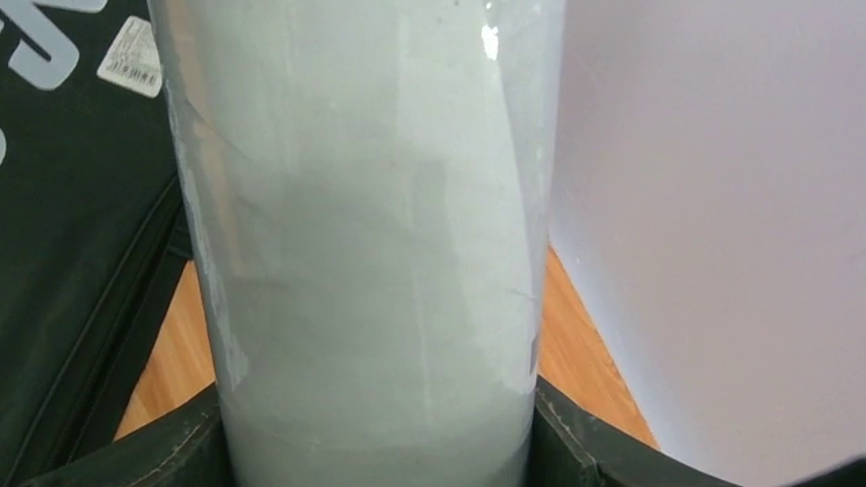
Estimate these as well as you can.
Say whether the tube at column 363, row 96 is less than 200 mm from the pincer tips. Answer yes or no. yes
